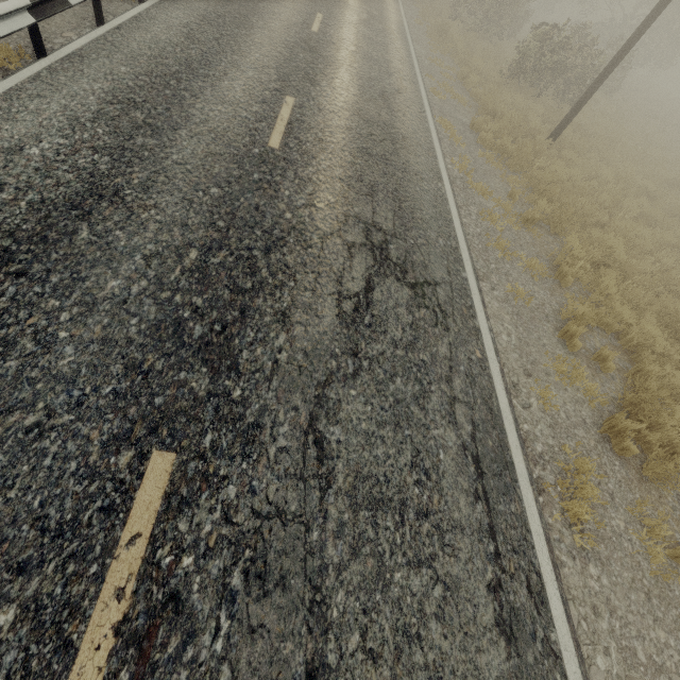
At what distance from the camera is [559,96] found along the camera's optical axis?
16703 millimetres

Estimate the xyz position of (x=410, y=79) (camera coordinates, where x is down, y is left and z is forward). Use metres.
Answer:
(-8.34, -2.26, 10.88)

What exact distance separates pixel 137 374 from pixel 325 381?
1720 millimetres

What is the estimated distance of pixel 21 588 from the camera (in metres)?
2.05

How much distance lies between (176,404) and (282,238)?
2585 millimetres

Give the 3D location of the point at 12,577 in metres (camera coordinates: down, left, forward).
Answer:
(1.44, 1.99, 2.07)

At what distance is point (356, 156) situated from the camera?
6562 mm

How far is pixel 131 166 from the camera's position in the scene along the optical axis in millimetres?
4445

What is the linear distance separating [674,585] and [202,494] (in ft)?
17.0

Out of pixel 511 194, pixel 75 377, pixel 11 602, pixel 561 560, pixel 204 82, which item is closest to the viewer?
pixel 11 602

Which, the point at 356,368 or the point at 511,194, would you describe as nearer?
the point at 356,368

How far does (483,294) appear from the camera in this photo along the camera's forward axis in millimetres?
5711

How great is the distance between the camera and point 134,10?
24.2ft

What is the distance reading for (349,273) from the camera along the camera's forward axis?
15.1 feet

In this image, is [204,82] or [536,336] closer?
[536,336]

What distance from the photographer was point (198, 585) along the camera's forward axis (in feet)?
7.59

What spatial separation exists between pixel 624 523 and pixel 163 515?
5.03 meters

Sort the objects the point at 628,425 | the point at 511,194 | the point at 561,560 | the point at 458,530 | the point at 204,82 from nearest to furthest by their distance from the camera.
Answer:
the point at 458,530 < the point at 561,560 < the point at 628,425 < the point at 204,82 < the point at 511,194

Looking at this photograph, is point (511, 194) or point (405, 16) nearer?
point (511, 194)

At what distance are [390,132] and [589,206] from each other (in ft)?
18.6

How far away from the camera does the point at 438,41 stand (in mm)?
15328

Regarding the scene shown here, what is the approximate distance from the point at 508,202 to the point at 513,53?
1903 centimetres

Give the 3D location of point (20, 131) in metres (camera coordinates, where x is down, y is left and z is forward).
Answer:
(-2.61, 4.00, 4.26)
